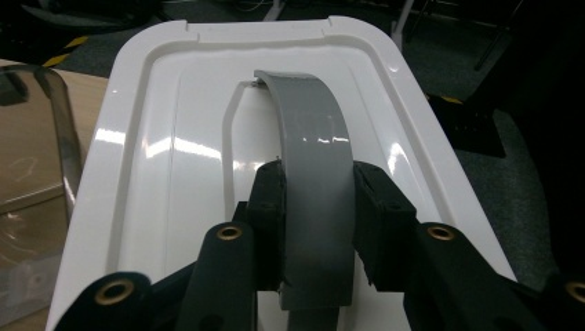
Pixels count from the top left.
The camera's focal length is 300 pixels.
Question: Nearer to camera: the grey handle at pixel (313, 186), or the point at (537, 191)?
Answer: The grey handle at pixel (313, 186)

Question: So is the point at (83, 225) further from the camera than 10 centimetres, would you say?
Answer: Yes

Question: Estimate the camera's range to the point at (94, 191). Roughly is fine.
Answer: ~17 centimetres

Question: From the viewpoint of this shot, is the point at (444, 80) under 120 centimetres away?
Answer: No

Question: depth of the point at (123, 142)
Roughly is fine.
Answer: ~18 centimetres

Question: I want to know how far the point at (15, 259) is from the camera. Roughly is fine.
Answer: ~26 centimetres

